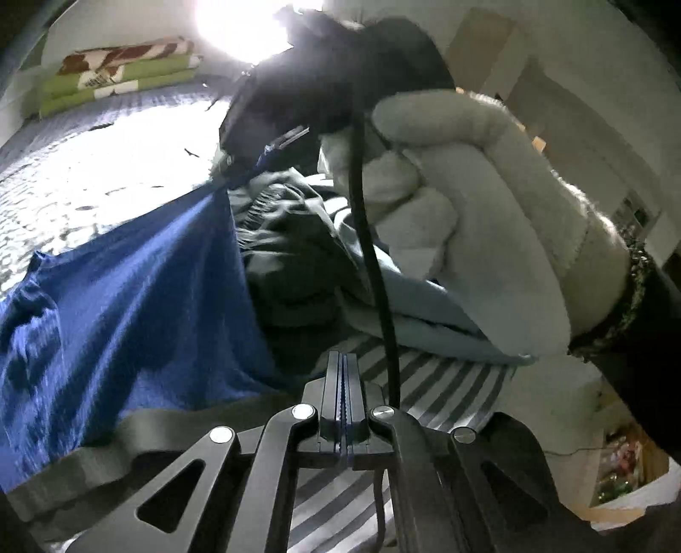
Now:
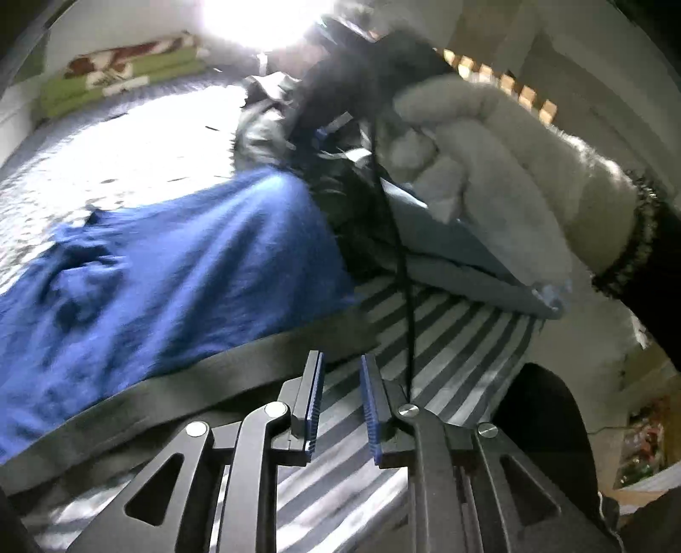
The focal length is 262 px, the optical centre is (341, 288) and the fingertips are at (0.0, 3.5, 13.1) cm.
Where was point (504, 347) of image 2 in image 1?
[473, 400]
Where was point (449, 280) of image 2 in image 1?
[421, 340]
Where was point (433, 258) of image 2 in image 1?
[406, 318]
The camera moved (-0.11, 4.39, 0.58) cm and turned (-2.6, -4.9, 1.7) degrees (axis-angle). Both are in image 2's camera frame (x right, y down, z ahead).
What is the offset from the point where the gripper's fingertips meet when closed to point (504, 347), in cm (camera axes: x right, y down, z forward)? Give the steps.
In image 1: (473, 400)
Lens distortion: too large to triangulate
Depth ≈ 21.2 cm
Right of the camera ≈ 15.6 cm
Down from the camera ≈ 5.7 cm
Offset = (right, down, depth) - fingertips = (15.6, 5.7, 21.2) - (0.0, 3.5, 13.1) = (15.6, 2.2, 8.1) cm
Between the fingers? no
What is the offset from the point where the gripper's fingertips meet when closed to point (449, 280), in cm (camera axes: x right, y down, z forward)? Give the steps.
In image 1: (421, 340)
Lens distortion: small
With the camera's turn undone = (421, 340) rotated by (2.6, 4.9, -1.7) degrees = (447, 326)
Shift in y = 326 - 280 = 46 px
Pixels from centre = 326 - 288 = 38 px
Depth = (focal length × move down - pixels from centre × move ahead) / shift = (262 × 4.39 - 38 × 0.58) / 46 = (1150.18 - 22.04) / 46 = 1128.14 / 46 = 24.5 cm
Right of the camera ≈ 10.7 cm
Down from the camera ≈ -0.8 cm
Offset = (right, down, depth) - fingertips = (10.7, -0.8, 24.5) - (0.0, 3.5, 13.1) = (10.7, -4.3, 11.4) cm
Between the fingers? no
